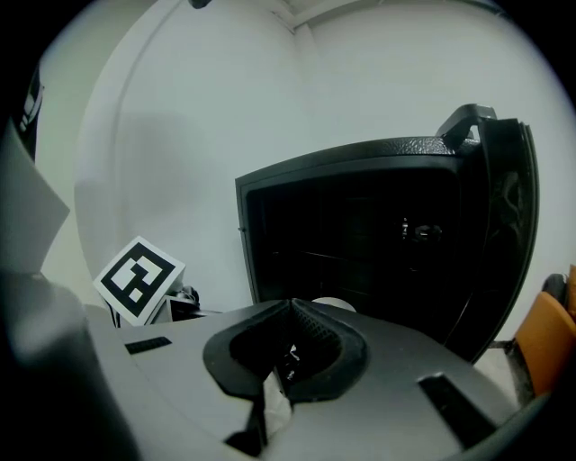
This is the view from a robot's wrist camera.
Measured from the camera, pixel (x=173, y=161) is 11.6 in away.
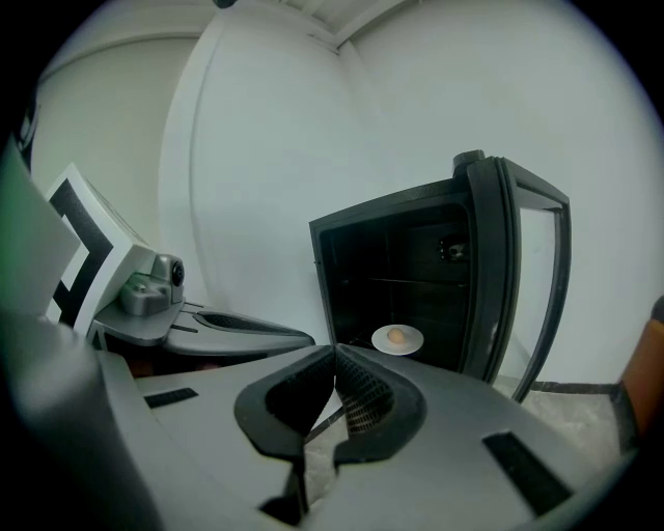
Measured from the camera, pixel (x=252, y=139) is 17.8 in away.
